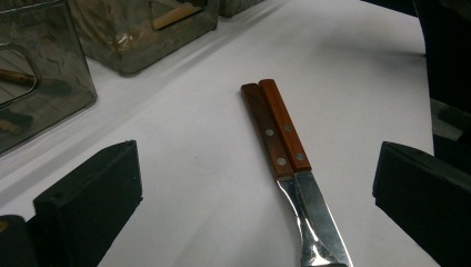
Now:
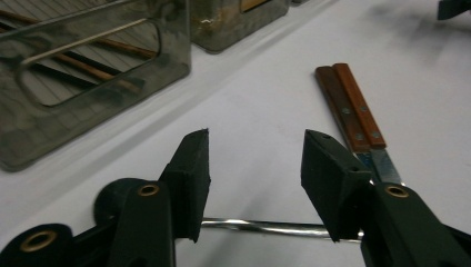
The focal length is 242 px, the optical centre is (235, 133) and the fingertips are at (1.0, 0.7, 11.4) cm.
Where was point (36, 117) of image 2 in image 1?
out of view
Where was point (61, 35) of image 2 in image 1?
out of view
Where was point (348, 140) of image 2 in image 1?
[271, 166]
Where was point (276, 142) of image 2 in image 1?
[191, 177]
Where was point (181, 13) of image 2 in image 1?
[60, 36]
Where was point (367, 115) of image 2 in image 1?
[291, 135]
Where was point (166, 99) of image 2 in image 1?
[60, 136]
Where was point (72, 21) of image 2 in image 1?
out of view
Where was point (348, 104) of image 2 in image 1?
[272, 124]
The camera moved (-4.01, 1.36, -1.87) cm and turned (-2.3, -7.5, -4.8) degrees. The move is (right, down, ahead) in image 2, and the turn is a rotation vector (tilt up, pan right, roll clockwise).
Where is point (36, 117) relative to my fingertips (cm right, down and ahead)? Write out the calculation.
Same point in image 1: out of view, so can't triangulate
Estimated depth ≈ 13.4 cm
Right of the camera ≈ -11.2 cm
Down from the camera ≈ -0.9 cm
From the fingertips = (right, down, depth) − fingertips = (-11.2, -0.9, 13.4) − (1.0, 0.7, 11.4) = (-12.2, -1.6, 2.0) cm
Is that point where the fingertips would close? no
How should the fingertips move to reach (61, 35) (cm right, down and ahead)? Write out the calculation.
Same point in image 1: out of view, so can't triangulate
Estimated depth ≈ 12.0 cm
Right of the camera ≈ -8.7 cm
Down from the camera ≈ -5.0 cm
From the fingertips = (right, down, depth) − fingertips = (-8.7, -5.0, 12.0) − (1.0, 0.7, 11.4) = (-9.7, -5.7, 0.6) cm
Is that point where the fingertips would close? no
